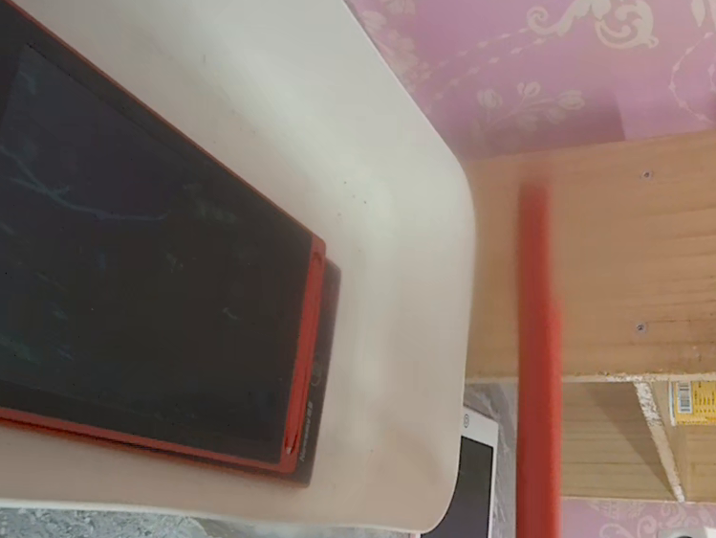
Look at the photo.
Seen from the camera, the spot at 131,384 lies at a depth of 13.0 inches.
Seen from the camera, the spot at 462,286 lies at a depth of 19.7 inches.
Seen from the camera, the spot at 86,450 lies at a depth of 12.3 inches.
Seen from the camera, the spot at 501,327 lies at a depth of 19.5 inches.
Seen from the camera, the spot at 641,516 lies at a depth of 31.2 inches.
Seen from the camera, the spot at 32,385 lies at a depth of 11.5 inches.
